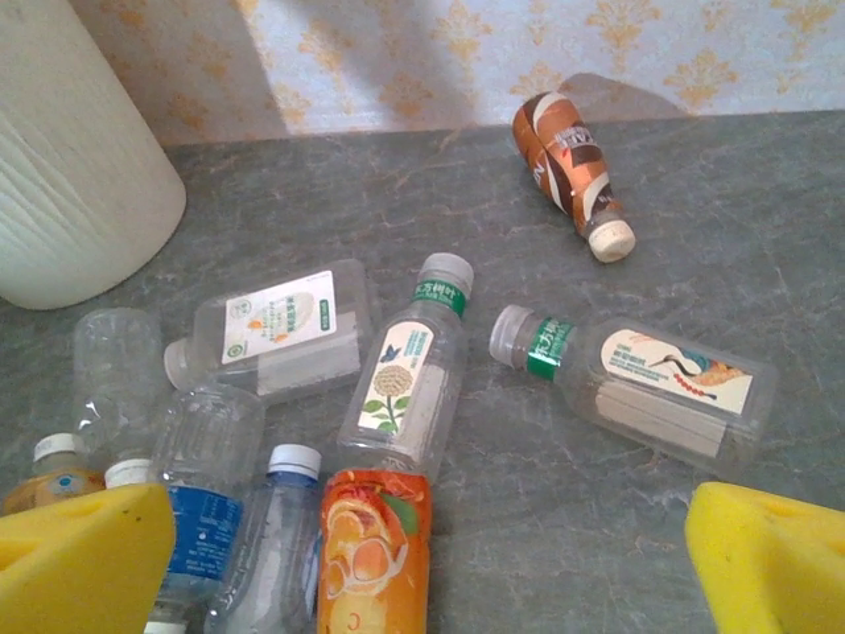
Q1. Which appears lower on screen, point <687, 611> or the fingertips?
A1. Point <687, 611>

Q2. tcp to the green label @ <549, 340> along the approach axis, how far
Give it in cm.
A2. 21.6 centimeters

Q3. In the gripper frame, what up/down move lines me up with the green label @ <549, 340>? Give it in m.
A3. Down: 0.085 meters

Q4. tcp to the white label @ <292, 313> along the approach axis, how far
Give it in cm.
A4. 27.3 centimeters

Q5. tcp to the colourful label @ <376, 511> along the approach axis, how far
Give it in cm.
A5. 13.1 centimeters

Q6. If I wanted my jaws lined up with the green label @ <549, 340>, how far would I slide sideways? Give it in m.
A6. Right: 0.076 meters

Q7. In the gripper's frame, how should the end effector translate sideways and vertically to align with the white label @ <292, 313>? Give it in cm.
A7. Left: 10.0 centimeters, down: 9.5 centimeters

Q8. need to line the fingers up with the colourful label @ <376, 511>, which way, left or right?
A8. Left

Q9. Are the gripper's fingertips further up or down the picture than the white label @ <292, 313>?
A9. Down

